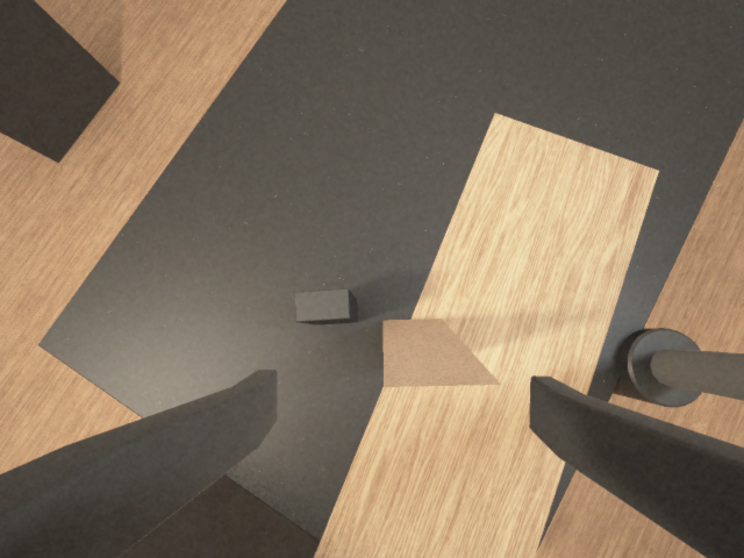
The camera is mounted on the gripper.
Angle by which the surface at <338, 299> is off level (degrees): 0
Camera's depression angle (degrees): 80
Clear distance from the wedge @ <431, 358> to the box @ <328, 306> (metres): 0.031
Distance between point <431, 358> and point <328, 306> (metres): 0.114
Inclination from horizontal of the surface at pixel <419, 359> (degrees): 76
